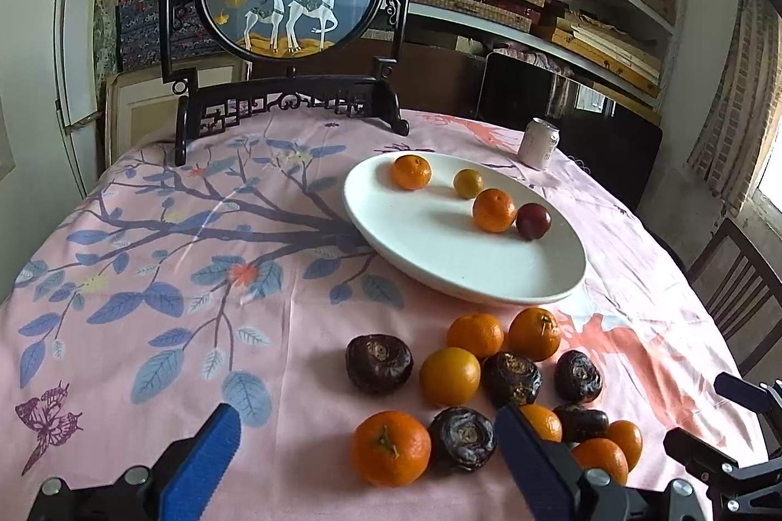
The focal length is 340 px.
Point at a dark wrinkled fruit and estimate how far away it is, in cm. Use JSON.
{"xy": [379, 361], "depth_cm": 19.9}
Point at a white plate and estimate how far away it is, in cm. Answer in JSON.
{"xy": [425, 231], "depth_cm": 31.5}
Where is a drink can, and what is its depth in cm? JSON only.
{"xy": [539, 144], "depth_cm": 49.2}
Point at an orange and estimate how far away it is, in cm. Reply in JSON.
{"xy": [392, 446], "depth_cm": 15.0}
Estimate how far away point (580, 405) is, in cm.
20.3
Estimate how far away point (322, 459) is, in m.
0.170
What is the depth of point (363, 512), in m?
0.152
